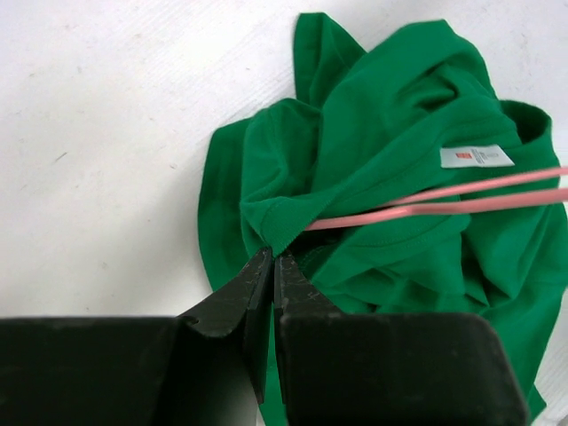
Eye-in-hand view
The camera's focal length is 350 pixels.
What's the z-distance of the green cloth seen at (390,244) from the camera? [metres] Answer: around 0.182 meters
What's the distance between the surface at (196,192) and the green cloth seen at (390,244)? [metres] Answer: around 0.153 meters
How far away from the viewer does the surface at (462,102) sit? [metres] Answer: around 0.197 meters
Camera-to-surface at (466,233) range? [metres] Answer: around 0.223 meters
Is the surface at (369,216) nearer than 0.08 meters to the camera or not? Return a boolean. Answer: false
